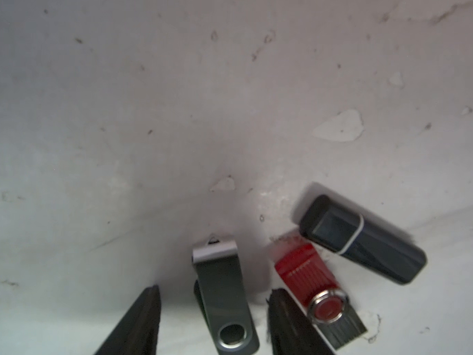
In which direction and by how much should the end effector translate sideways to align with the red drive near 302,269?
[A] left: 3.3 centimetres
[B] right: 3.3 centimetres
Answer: B
